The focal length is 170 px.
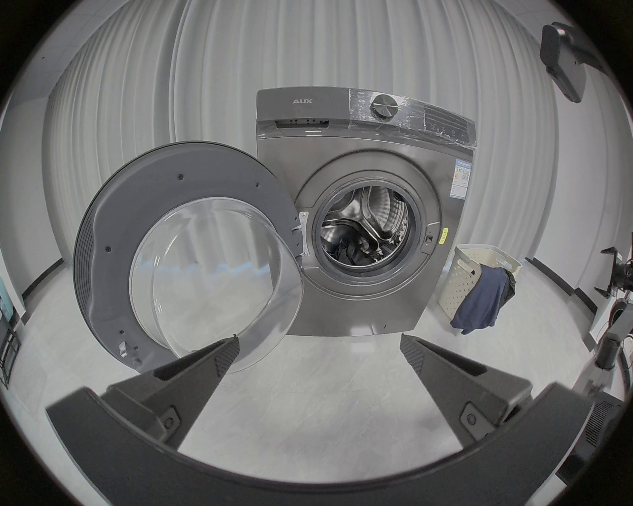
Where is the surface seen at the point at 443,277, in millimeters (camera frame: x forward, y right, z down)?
(1026, 889, 179)

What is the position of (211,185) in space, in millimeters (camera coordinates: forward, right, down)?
(214, -152, -96)

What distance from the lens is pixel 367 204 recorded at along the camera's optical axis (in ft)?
2.269

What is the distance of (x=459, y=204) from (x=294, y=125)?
498mm

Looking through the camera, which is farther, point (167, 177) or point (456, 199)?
point (456, 199)

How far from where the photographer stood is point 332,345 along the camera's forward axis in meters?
0.647

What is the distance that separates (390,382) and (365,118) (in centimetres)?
80.6

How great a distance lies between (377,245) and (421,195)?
0.414 m

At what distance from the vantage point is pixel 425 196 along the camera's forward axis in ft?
1.339

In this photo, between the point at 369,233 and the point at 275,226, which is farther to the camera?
the point at 369,233

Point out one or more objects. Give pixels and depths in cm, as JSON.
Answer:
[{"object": "machine", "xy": [368, 218], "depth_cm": 72.8}]

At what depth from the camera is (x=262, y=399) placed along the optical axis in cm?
44.4

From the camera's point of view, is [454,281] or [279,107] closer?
[279,107]

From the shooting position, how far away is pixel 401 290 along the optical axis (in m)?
0.551

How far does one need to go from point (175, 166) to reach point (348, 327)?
2.305 ft

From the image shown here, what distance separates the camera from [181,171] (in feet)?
0.565

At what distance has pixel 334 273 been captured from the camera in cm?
52.7

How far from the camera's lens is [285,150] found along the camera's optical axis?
14.06 inches
